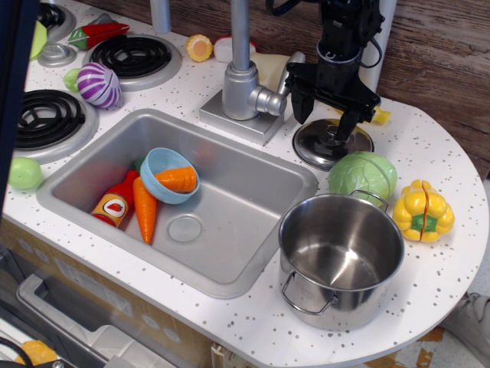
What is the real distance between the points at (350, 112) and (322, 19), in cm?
9.8
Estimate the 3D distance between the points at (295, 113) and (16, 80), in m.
0.392
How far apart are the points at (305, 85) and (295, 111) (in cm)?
3.3
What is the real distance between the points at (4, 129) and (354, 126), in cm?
38.0
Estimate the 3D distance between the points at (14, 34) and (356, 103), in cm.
37.7
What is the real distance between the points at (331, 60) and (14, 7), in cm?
32.5
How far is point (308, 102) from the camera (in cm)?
51.4
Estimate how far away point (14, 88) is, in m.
0.148
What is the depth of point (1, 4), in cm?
13.4
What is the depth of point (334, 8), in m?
0.410
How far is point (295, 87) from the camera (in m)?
0.487
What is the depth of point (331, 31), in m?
0.410
